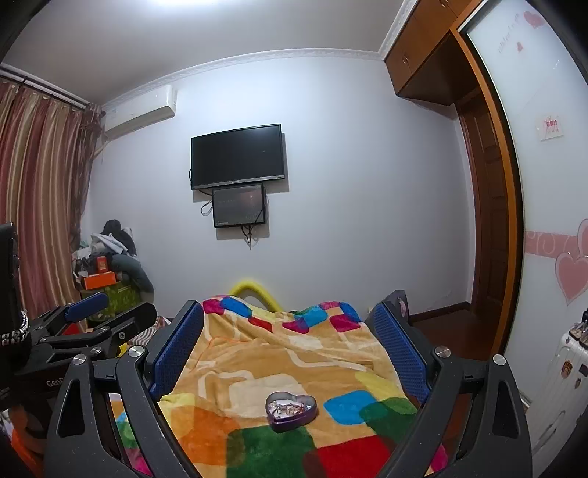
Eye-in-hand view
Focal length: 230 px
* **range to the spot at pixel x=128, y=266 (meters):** 1.53
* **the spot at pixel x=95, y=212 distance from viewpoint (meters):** 1.73
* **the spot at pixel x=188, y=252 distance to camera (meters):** 1.73
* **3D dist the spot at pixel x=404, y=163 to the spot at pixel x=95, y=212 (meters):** 2.98
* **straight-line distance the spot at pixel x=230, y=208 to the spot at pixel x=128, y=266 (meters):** 0.99
